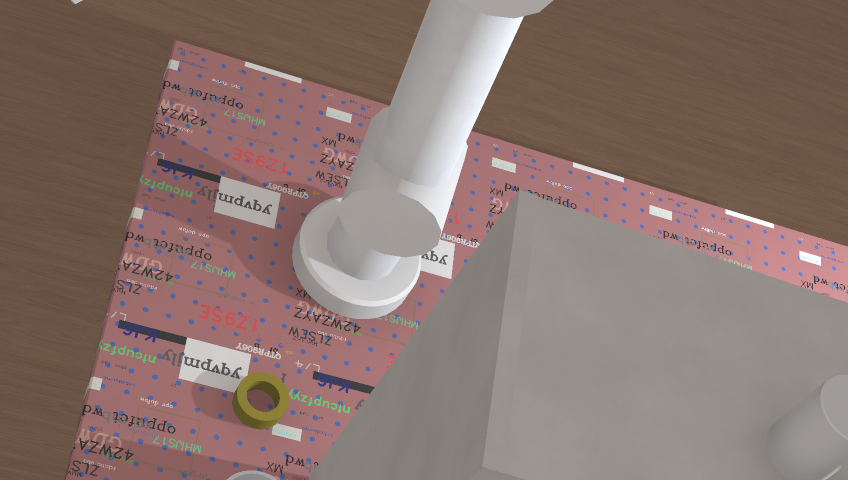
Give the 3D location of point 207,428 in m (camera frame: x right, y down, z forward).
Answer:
(-0.201, 0.175, 1.492)

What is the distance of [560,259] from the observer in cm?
108.3

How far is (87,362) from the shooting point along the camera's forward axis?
2457 mm

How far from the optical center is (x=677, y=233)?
5.962 feet

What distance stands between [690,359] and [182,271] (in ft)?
2.113

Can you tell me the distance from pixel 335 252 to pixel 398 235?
11.2 cm

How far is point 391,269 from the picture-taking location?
1599mm

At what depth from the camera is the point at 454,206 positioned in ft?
5.664

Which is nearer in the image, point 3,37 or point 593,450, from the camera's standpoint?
point 593,450

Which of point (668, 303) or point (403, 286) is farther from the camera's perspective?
point (403, 286)

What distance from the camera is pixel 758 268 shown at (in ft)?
6.012

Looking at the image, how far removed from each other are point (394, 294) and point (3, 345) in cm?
102.8

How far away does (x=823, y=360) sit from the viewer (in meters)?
1.118

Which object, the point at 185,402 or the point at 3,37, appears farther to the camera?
the point at 3,37

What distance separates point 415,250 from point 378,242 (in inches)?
1.41

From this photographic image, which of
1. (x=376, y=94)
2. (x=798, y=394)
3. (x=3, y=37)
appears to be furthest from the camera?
(x=376, y=94)

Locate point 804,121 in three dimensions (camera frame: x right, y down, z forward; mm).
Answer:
(777, -242, 3286)

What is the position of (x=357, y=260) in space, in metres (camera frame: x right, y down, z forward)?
(-0.065, 0.020, 1.568)

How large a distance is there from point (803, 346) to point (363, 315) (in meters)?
0.582

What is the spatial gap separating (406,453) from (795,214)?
211.3cm

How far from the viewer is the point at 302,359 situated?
1.564 metres

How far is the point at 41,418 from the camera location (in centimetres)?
238.5

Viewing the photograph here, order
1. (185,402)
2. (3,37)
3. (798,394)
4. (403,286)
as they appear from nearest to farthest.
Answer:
1. (798,394)
2. (185,402)
3. (403,286)
4. (3,37)
